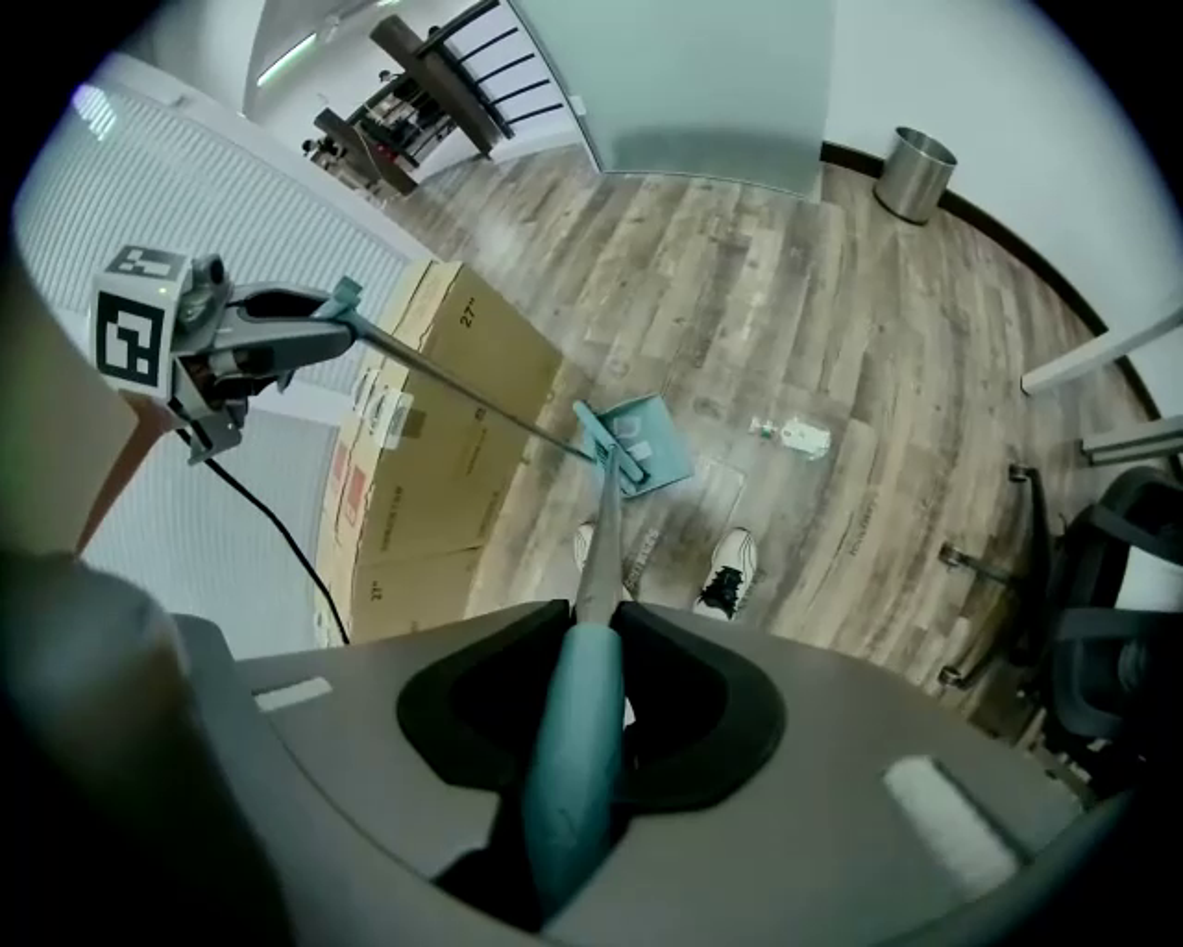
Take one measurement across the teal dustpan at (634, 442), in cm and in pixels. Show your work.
Physical size ≈ 24.6 cm
Opposite edges: (620, 405), (652, 490)
Size in pixels = √((652 - 620)² + (490 - 405)²) = 91 px
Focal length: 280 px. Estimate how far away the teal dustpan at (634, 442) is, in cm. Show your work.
Distance = focal length · physical size / size in pixels = 280 · 24.6 / 91 = 75.7 cm
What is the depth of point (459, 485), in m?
0.69
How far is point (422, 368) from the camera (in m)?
0.25
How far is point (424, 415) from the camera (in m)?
0.52
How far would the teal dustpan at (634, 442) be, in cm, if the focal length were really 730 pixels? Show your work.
Distance = focal length · physical size / size in pixels = 730 · 24.6 / 91 = 197.3 cm
